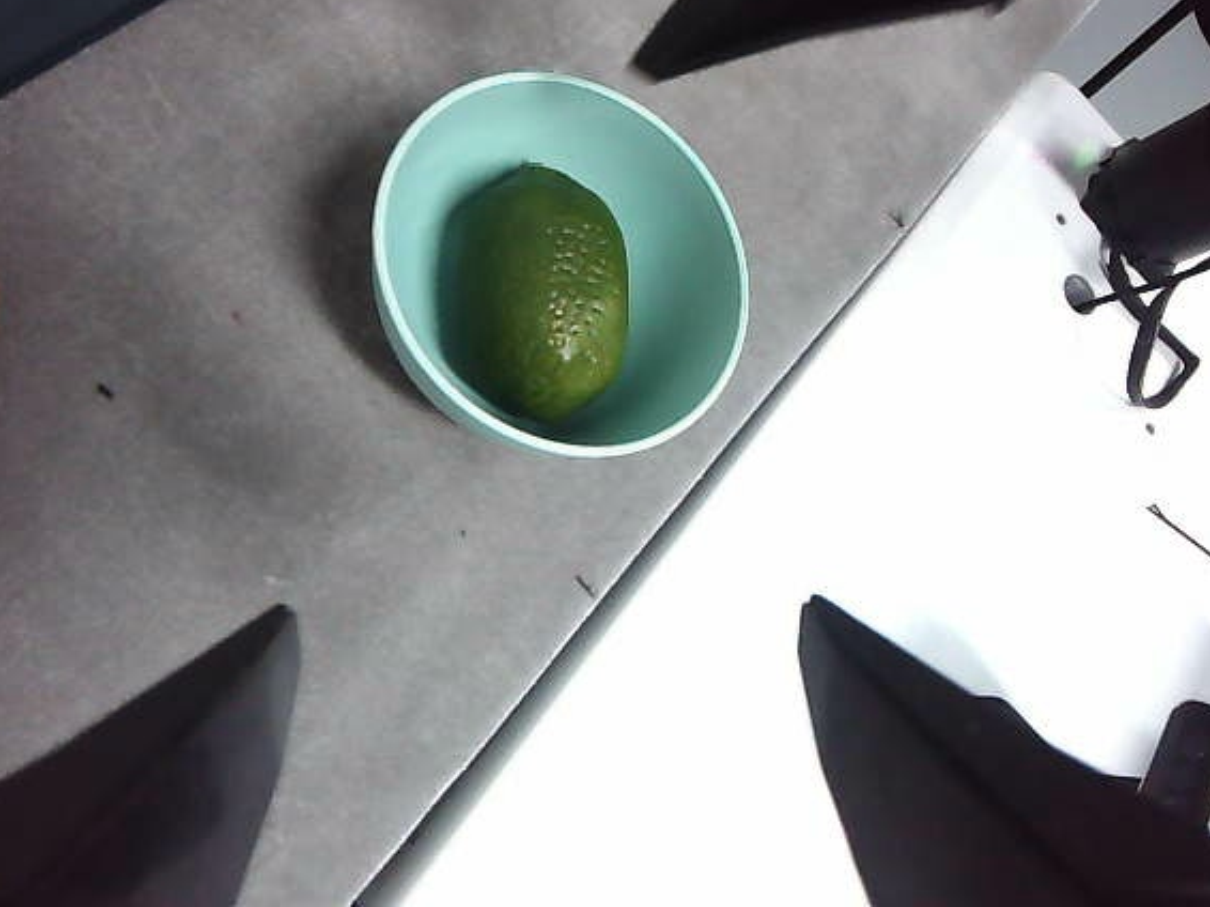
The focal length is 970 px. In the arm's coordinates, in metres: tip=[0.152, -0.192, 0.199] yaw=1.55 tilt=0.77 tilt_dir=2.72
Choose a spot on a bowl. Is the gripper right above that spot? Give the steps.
Bowl: at (683, 221)
Going straight down, the gripper lands at: (341, 689)
Gap right in the picture ≈ 0.097 m
Gap up in the picture ≈ 0.149 m
Picture right, in the arm's axes = (cos(yaw), sin(yaw)) = (cos(1.55), sin(1.55)) = (0.021, 1.000)
Picture up, in the arm's axes = (-sin(yaw), cos(yaw)) = (-1.000, 0.021)
Move = gap right * picture right + gap up * picture up = 0.097 * (0.021, 1.000) + 0.149 * (-1.000, 0.021) = (-0.147, 0.100) m
New position = tip + move = (0.152, -0.192) + (-0.147, 0.100) = (0.005, -0.092) m
Distance to move = sqrt((-0.147)^2 + 0.100^2) = 0.178 m
Lined up (within 0.02 m)? 0.178 >= 0.02, so no
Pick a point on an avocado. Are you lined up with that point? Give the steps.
Avocado: at (541, 289)
Going straight down, the gripper lands at: (341, 689)
Gap right in the picture ≈ 0.043 m
Gap up in the picture ≈ 0.110 m
Picture right, in the arm's axes = (cos(yaw), sin(yaw)) = (cos(1.55), sin(1.55)) = (0.021, 1.000)
Picture up, in the arm's axes = (-sin(yaw), cos(yaw)) = (-1.000, 0.021)
Move = gap right * picture right + gap up * picture up = 0.043 * (0.021, 1.000) + 0.110 * (-1.000, 0.021) = (-0.109, 0.045) m
New position = tip + move = (0.152, -0.192) + (-0.109, 0.045) = (0.043, -0.147) m
Distance to move = sqrt((-0.109)^2 + 0.045^2) = 0.118 m
Lined up (within 0.02 m)? 0.118 >= 0.02, so no
